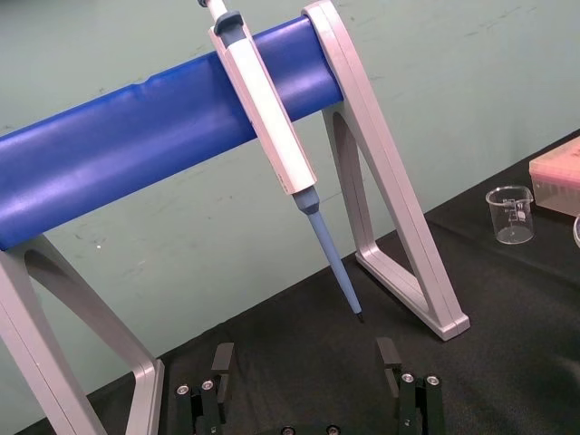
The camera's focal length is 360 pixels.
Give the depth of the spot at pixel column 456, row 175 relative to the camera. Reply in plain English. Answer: Roughly 81.2 cm from the viewpoint.
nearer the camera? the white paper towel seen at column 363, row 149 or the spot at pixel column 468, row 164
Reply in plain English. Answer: The camera can't see the white paper towel from here.
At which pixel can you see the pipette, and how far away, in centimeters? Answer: column 273, row 119, 22.4 cm
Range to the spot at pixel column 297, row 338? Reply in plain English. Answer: Somewhere near 34.0 cm.
